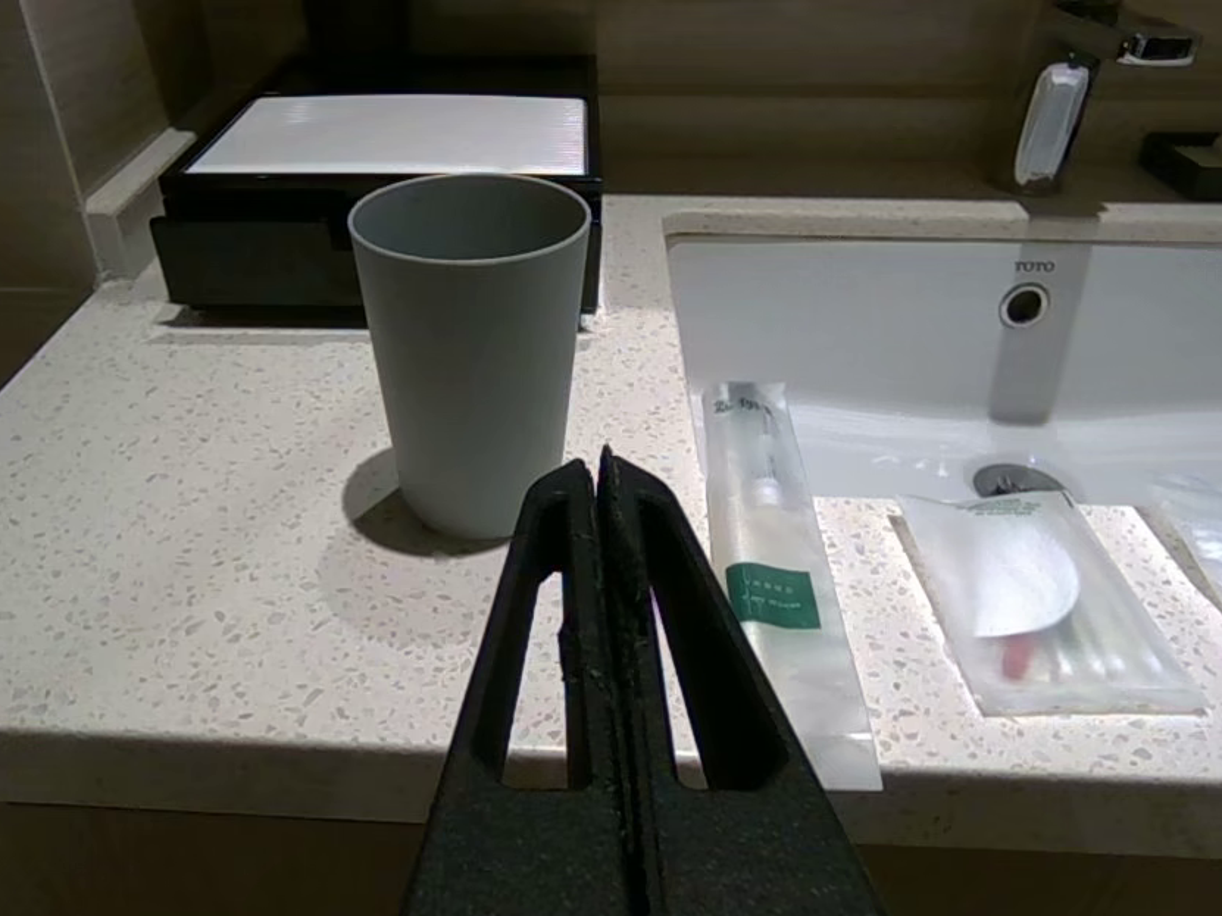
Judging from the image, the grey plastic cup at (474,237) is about 127 millimetres long.
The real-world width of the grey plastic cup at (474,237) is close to 65 millimetres.
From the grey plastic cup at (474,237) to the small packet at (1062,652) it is 240 millimetres.
